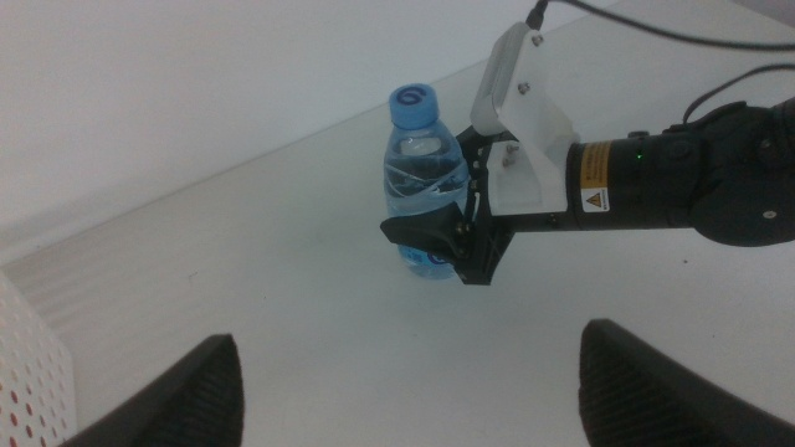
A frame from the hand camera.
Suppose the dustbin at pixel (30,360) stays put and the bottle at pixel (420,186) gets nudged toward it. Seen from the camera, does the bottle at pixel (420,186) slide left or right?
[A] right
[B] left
B

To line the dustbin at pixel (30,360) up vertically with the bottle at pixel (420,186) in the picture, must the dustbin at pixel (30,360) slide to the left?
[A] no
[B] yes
A

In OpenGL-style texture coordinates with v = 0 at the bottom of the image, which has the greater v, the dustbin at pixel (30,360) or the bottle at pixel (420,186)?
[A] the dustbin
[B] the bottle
B

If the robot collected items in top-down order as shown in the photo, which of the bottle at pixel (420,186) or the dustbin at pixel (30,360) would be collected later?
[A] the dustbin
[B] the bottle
A

